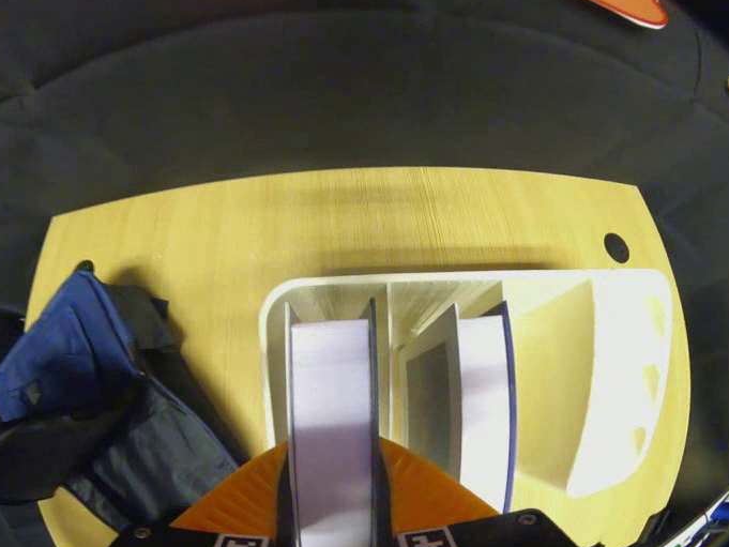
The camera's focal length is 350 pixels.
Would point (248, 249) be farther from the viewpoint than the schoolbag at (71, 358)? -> Yes.
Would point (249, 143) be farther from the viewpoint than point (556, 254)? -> No.
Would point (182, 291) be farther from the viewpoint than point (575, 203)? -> No.
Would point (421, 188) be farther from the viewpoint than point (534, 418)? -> Yes.
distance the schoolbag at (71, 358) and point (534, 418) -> 0.535 m.
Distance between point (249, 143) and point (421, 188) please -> 0.243 m.
